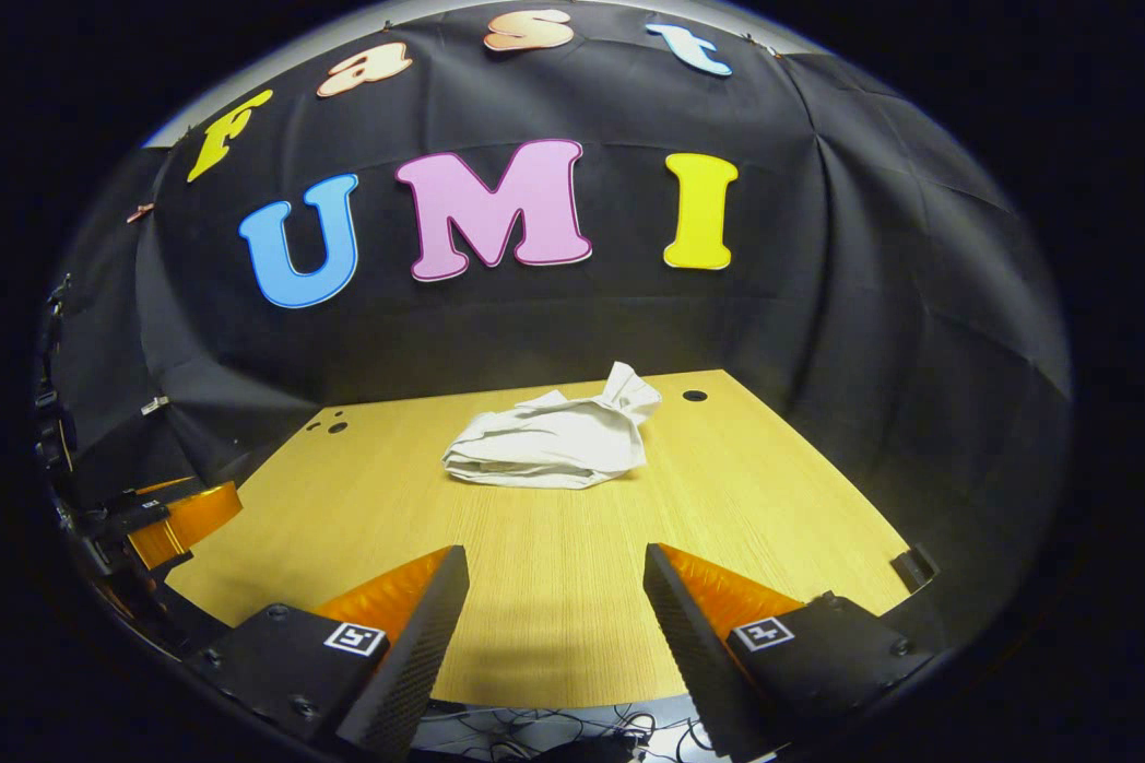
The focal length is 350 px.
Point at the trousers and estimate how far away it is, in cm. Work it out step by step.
Location: (550, 443)
Endpoints: (458, 479), (658, 405)
Apparent size = √((658 − 458)² + (479 − 405)²) = 213 px
Real size ≈ 35.6 cm
Depth = focal length × real size ÷ apparent size = 350 × 35.6 ÷ 213 = 58.5 cm
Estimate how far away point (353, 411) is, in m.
0.841
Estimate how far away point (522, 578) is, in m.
0.357
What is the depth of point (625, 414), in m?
0.518
